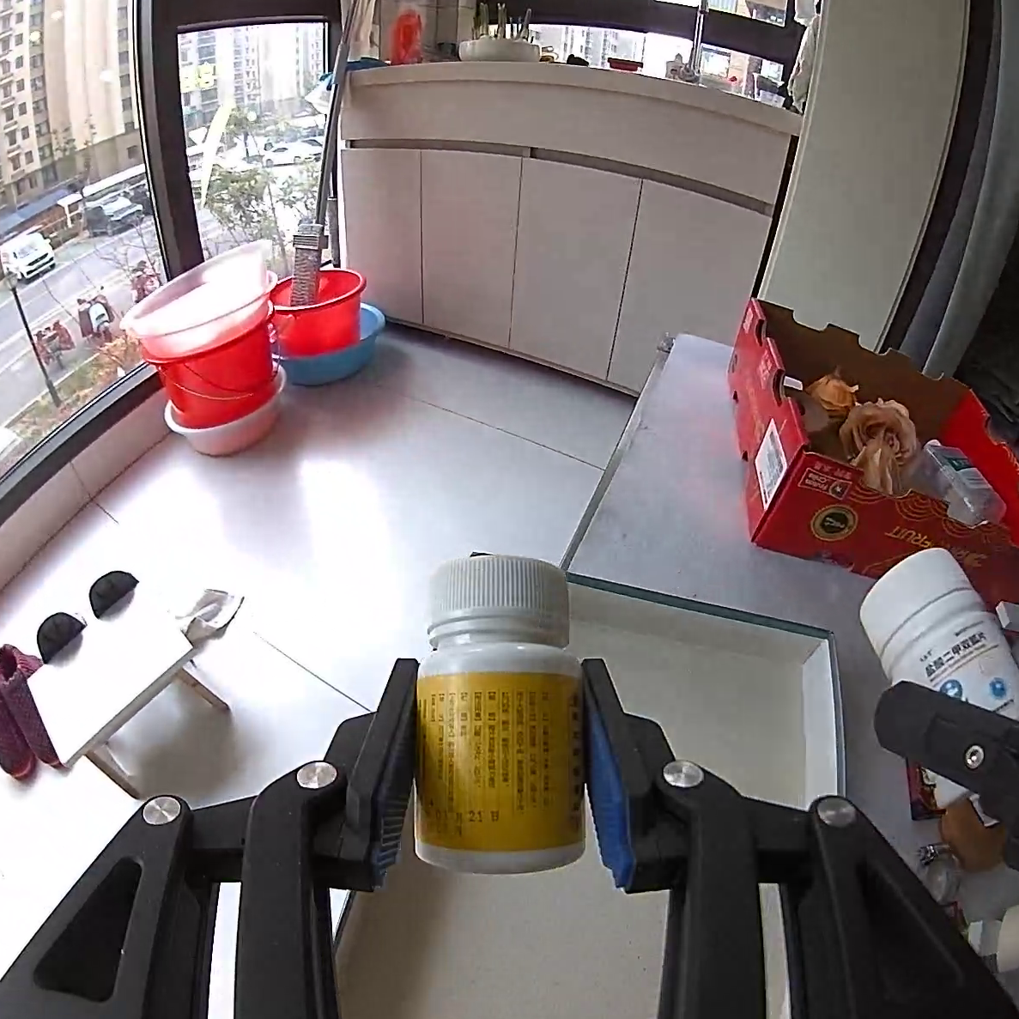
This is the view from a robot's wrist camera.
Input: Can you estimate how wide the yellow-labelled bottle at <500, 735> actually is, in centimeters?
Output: Measured across, the yellow-labelled bottle at <500, 735> comes to 3.2 cm.
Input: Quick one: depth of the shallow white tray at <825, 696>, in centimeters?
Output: The camera is separated from the shallow white tray at <825, 696> by 22.6 cm.
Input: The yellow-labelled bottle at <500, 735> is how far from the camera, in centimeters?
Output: The distance between the lens and the yellow-labelled bottle at <500, 735> is 9.1 cm.
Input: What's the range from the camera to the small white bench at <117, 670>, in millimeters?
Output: Along the camera's viewing axis, the small white bench at <117, 670> is 590 mm out.
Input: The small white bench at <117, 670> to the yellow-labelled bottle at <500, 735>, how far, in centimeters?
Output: The direct distance between the small white bench at <117, 670> and the yellow-labelled bottle at <500, 735> works out to 75.0 cm.
